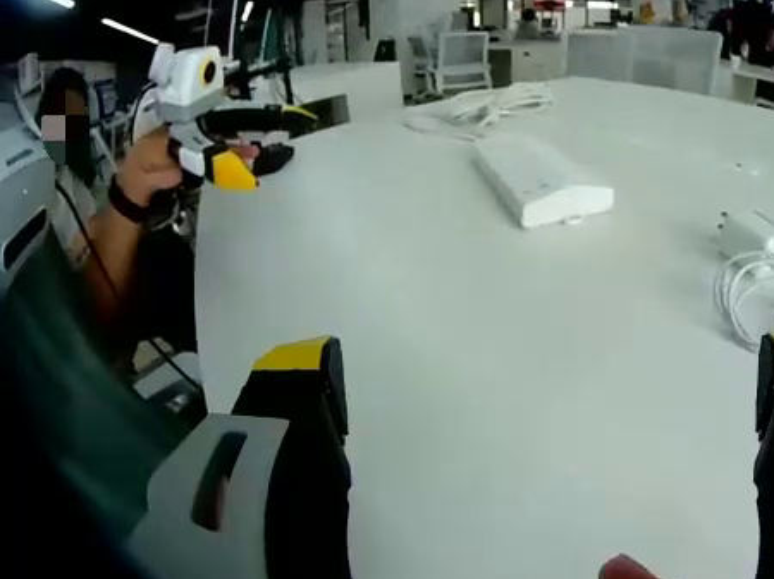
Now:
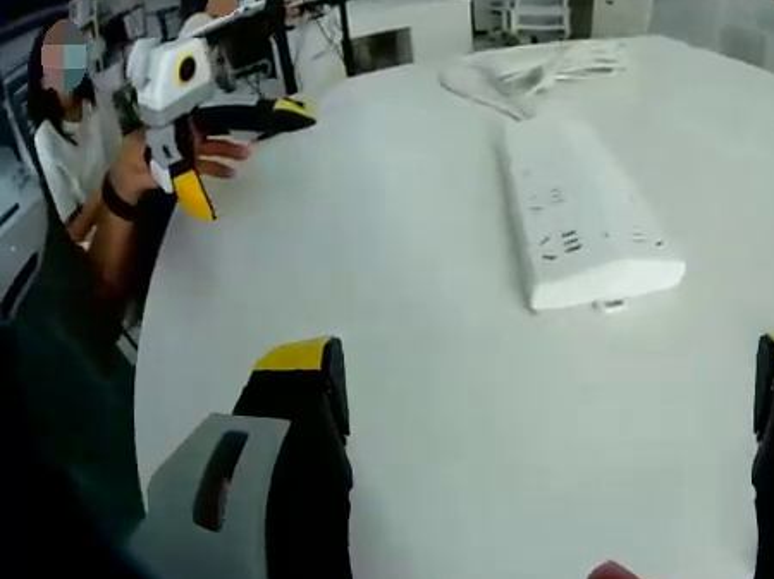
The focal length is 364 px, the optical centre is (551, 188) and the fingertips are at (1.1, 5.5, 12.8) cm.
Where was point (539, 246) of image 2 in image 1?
[520, 189]
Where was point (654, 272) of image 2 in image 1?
[597, 196]
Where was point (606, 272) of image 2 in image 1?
[567, 194]
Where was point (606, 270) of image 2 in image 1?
[567, 193]
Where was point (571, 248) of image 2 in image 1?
[543, 186]
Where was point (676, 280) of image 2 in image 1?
[611, 203]
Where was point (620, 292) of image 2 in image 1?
[578, 211]
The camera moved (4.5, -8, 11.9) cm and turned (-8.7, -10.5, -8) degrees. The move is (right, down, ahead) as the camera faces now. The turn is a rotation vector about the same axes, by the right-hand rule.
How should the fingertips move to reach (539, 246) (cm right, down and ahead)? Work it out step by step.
Same point in image 1: (520, 189)
Lens distortion: small
Without the rotation = (520, 189) rotated by (8.7, 10.5, 8) degrees = (591, 134)
Shift in y = 134 − 246 = -112 px
Pixels from centre = 134 − 188 = -54 px
Depth = (focal length × move down − pixels from centre × move ahead) / shift = (364 × (-8) − (-54) × 11.9) / (-112) = (-2912 − (-642.6)) / (-112) = -2269.4 / (-112) = 20.3 cm
Right of the camera = (x − centre x) × depth / focal length = (539 − 551) × 20.3 / 364 = -0.7 cm
Down from the camera = (y − centre y) × depth / focal length = (246 − 188) × 20.3 / 364 = 3.2 cm
Offset = (right, down, depth) − fingertips = (-0.7, 3.2, 20.3) − (1.1, 5.5, 12.8) = (-1.8, -2.3, 7.5) cm
Between the fingers? no
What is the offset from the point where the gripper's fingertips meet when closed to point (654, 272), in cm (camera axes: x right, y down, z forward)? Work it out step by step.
Same point in image 1: (597, 196)
Lens distortion: small
Without the rotation = (597, 196) rotated by (8.7, 10.5, 8) degrees = (670, 151)
Shift in y = 151 − 272 = -121 px
Pixels from centre = 151 − 188 = -37 px
Depth = (focal length × move down − pixels from centre × move ahead) / shift = (364 × (-8) − (-37) × 11.9) / (-121) = (-2912 − (-440.3)) / (-121) = -2471.7 / (-121) = 20.4 cm
Right of the camera ≈ 6.1 cm
Down from the camera ≈ 5.0 cm
Offset = (right, down, depth) − fingertips = (6.1, 5.0, 20.4) − (1.1, 5.5, 12.8) = (5.0, -0.5, 7.6) cm
Between the fingers? no
